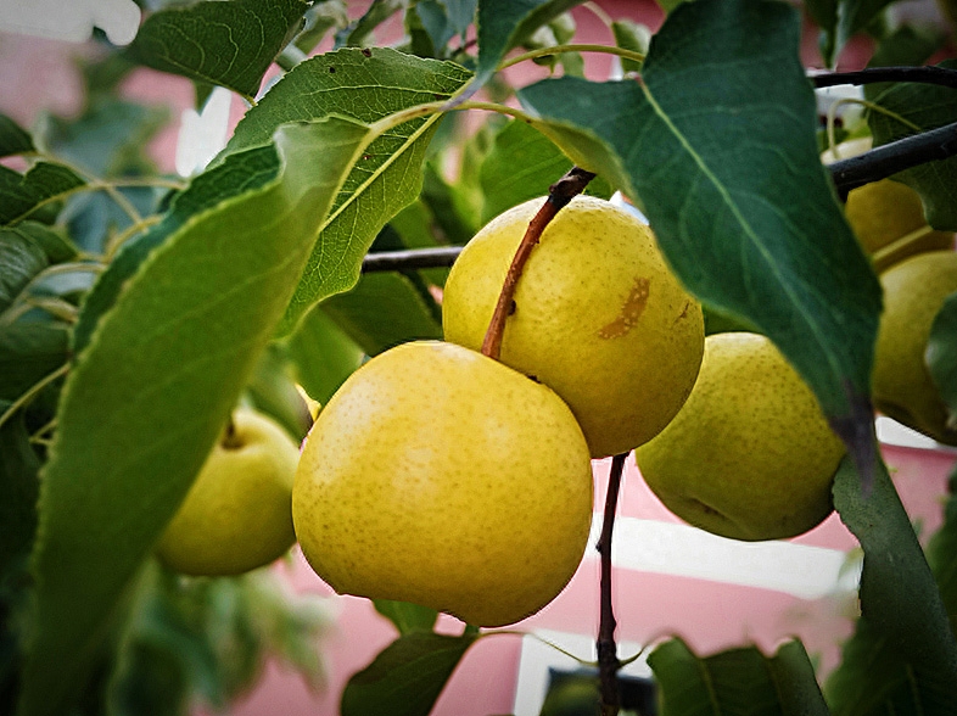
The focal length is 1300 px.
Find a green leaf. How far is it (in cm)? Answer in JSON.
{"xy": [376, 166], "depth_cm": 32.4}
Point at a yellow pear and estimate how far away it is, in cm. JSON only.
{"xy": [446, 485], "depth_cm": 27.9}
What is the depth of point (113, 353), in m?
0.231
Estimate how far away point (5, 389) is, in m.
0.402
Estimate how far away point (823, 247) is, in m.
0.248
